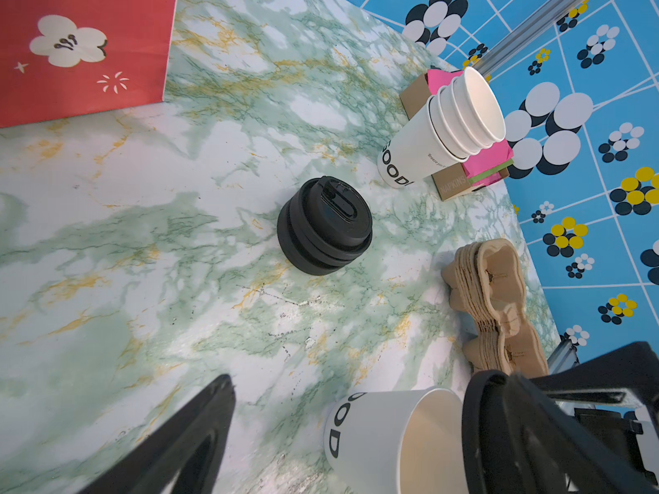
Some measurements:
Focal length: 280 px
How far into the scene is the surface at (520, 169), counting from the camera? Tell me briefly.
About 67.7 cm from the camera.
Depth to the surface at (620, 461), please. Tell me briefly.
That's 5.6 cm.
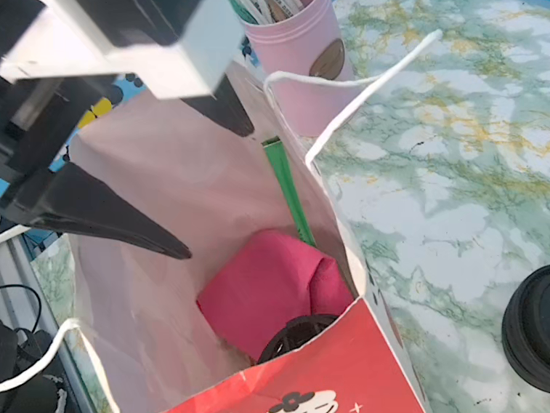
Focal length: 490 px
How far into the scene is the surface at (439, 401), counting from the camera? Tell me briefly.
About 39.3 cm from the camera.
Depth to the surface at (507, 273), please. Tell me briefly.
That's 43.1 cm.
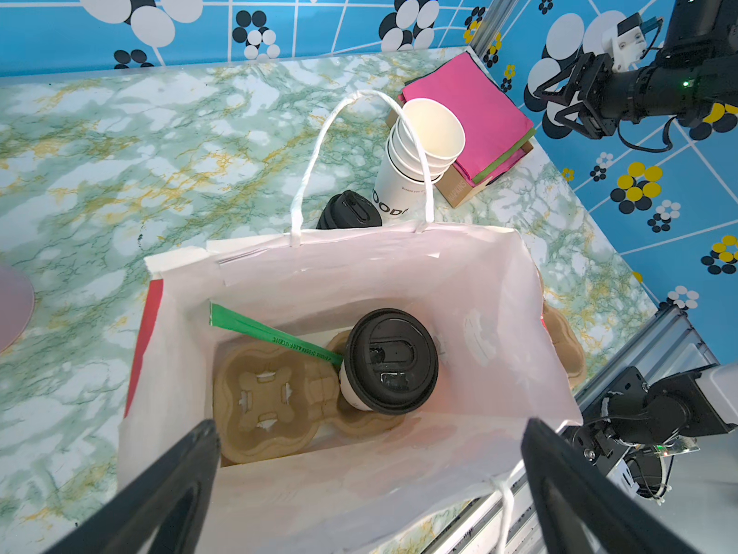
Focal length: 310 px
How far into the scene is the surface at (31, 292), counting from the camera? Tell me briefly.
About 32.6 cm from the camera.
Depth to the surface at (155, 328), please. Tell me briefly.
That's 13.2 cm.
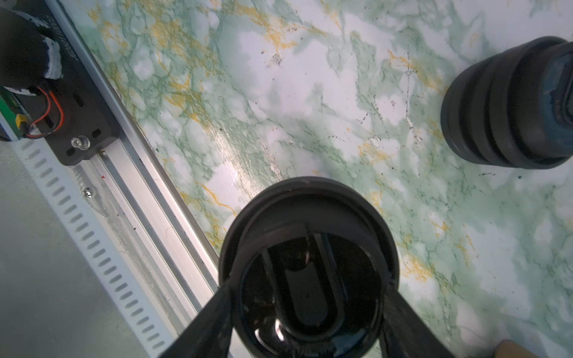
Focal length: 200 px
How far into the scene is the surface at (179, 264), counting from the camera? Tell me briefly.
About 22.3 cm from the camera.
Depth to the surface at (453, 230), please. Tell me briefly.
That's 20.2 cm.
